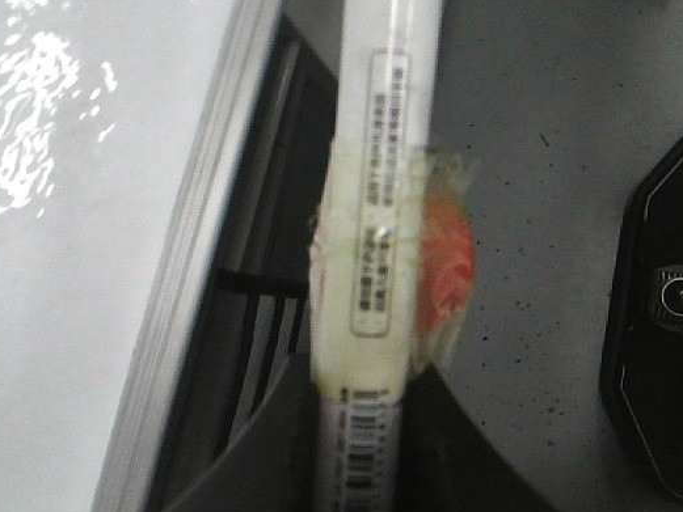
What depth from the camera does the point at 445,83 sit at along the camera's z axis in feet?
3.606

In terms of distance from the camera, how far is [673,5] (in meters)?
1.021

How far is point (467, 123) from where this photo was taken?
3.544ft

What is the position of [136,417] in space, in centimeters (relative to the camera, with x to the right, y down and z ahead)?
(-8.1, 6.3, 26.3)

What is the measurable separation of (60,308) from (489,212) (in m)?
0.884

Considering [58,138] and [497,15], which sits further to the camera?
[497,15]

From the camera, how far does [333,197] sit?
0.100 metres

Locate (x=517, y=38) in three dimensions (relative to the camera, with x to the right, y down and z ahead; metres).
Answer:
(0.298, -0.370, 1.076)

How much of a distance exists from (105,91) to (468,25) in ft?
3.184

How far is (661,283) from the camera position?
821mm

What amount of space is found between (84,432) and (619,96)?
99.5cm

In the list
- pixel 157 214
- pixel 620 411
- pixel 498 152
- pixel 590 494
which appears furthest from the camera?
pixel 498 152

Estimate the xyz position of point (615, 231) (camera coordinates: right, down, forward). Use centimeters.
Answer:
(42.7, -3.9, 99.9)

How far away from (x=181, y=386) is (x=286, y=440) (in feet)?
0.677

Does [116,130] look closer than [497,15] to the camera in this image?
Yes

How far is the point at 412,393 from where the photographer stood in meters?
0.100

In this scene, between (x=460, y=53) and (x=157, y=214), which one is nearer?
(x=157, y=214)

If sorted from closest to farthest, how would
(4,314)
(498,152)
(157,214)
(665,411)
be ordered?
(4,314) → (157,214) → (665,411) → (498,152)

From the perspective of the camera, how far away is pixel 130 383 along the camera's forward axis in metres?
0.262

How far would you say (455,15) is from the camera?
43.65 inches

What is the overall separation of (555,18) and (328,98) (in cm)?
75.6

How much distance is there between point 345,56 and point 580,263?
38.77 inches

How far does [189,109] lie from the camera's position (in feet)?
0.863
